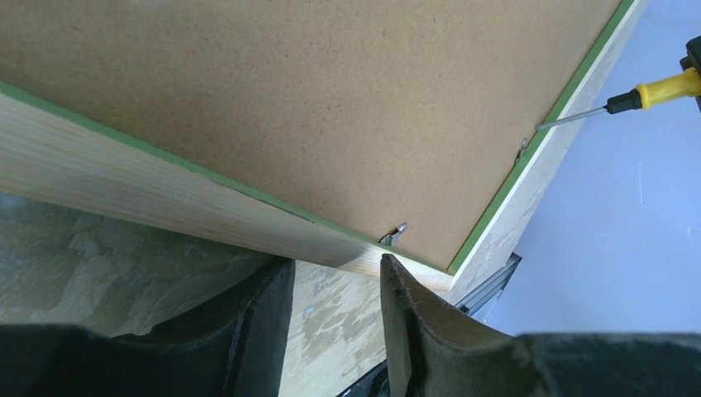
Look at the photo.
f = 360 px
- So is the screwdriver left of the fingers, or right of them? Answer in a sentence.
- For the screwdriver, it's right.
- Distance the end effector must still advance to draw level with the screwdriver? Tell me briefly.
- 5.1 inches ahead.
